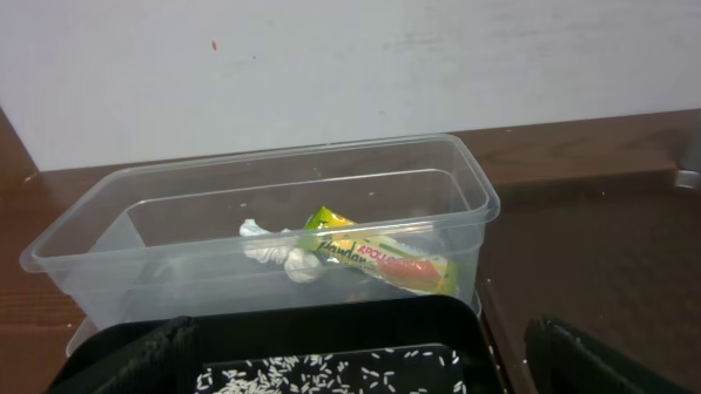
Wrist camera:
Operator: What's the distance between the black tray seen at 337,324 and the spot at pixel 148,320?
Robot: Estimated: 135 millimetres.
